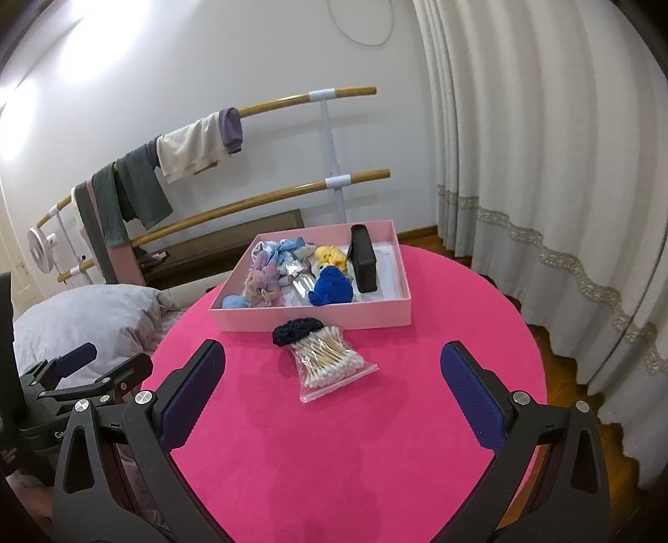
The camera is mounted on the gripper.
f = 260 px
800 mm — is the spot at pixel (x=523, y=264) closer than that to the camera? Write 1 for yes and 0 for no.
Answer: 0
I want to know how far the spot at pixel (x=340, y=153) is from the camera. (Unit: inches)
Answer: 60.7 in
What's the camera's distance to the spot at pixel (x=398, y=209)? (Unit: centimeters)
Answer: 184.6 cm
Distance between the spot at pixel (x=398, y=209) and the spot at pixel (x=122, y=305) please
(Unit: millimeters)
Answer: 1779 mm
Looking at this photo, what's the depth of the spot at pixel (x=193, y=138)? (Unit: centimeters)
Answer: 101.2 cm
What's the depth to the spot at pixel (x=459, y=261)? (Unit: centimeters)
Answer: 163.5 cm
